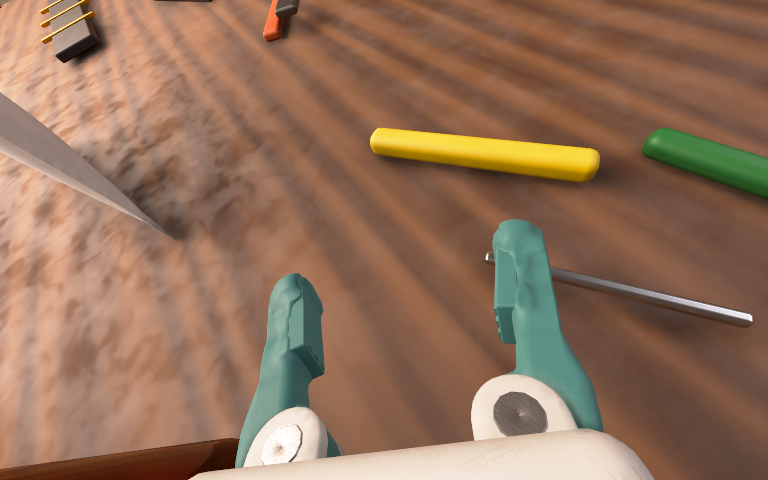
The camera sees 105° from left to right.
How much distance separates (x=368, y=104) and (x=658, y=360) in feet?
1.029

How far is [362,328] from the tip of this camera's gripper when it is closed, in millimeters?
101

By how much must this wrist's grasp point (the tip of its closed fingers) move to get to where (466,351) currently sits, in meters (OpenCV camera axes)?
(0.044, 0.057, 0.063)

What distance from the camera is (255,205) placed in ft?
0.948

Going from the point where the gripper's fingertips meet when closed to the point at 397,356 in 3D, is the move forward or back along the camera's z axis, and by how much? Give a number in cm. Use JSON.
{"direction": "forward", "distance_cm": 7.1}

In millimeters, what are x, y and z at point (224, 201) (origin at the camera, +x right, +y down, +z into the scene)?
(-161, -39, 302)

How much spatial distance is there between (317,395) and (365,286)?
7.8cm

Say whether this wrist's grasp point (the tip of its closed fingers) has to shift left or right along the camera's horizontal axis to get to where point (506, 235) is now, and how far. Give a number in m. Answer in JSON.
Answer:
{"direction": "right", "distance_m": 0.034}

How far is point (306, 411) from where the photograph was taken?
0.232 ft

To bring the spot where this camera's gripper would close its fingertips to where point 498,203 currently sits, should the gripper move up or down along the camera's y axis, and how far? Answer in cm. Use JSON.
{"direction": "up", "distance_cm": 4.0}

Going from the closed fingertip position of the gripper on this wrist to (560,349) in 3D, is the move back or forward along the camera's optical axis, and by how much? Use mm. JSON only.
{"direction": "back", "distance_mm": 56}

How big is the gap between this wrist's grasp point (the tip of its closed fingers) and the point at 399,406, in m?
0.105

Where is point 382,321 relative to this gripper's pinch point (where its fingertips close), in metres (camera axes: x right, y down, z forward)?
(-0.008, 0.045, 0.084)

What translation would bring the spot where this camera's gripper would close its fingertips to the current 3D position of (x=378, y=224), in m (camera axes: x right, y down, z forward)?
(-0.011, -0.025, 0.123)

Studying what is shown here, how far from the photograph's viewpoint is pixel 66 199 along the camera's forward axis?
0.370 metres

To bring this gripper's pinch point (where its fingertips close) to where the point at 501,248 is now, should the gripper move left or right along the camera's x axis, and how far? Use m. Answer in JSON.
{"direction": "right", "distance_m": 0.032}

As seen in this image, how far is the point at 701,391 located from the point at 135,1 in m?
1.140

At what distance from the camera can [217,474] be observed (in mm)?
50

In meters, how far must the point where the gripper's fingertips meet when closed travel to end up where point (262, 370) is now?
0.061

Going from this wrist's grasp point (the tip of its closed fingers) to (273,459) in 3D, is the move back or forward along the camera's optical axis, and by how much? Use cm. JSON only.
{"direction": "back", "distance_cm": 5.9}
